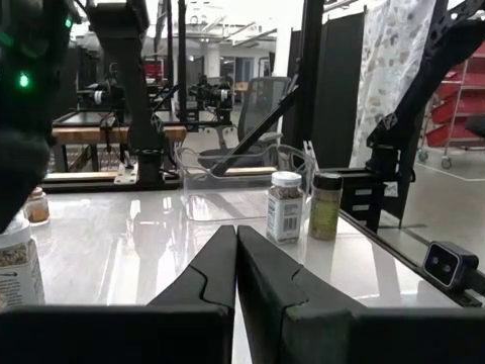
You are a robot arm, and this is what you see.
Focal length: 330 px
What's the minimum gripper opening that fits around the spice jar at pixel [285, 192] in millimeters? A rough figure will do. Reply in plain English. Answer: That'd be about 52 mm.
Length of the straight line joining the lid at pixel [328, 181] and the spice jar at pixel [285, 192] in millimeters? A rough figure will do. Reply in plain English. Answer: Straight line: 75 mm.
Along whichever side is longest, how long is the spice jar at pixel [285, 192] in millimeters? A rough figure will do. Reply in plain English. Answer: 115 mm.
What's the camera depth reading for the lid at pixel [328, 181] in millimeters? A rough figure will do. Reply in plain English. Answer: About 518 mm.
